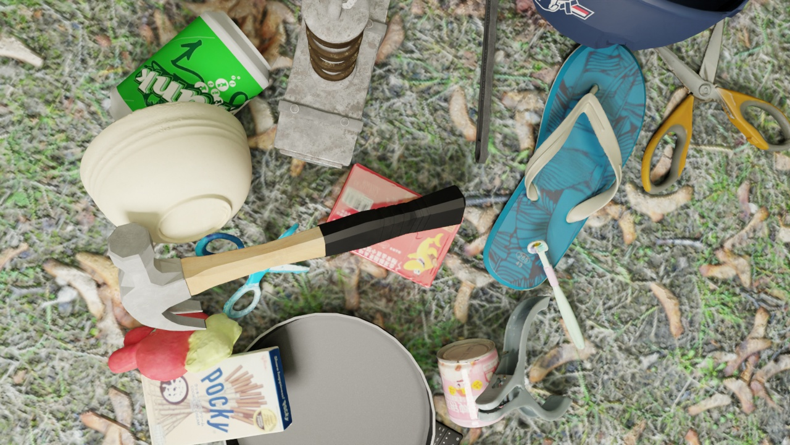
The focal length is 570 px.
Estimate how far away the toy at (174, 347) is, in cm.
57.0
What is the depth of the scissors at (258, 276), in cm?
57.3
